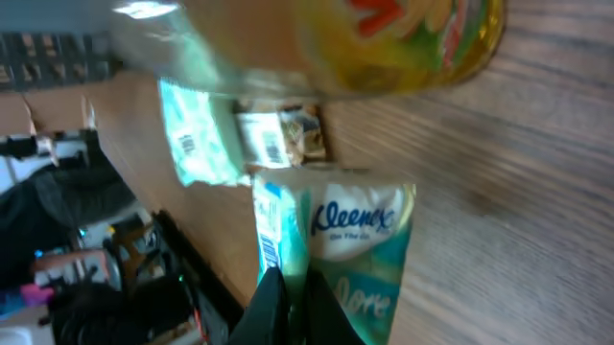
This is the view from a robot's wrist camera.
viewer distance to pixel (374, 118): 177 millimetres
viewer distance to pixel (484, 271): 151 millimetres
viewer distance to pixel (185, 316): 399 millimetres
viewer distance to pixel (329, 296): 74 millimetres
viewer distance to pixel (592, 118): 111 millimetres
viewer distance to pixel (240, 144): 216 millimetres
